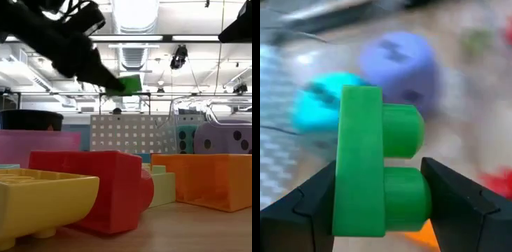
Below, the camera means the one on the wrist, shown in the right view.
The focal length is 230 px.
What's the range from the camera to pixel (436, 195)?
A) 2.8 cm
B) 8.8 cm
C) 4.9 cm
B)
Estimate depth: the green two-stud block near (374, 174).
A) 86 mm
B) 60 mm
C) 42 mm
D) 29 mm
A)
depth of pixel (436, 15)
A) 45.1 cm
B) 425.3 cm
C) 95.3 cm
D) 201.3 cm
A)
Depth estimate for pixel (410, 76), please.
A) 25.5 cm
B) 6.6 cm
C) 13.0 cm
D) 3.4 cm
A)
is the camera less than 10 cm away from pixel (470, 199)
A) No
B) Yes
B)
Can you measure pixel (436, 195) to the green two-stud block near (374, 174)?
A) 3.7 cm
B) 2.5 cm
B)
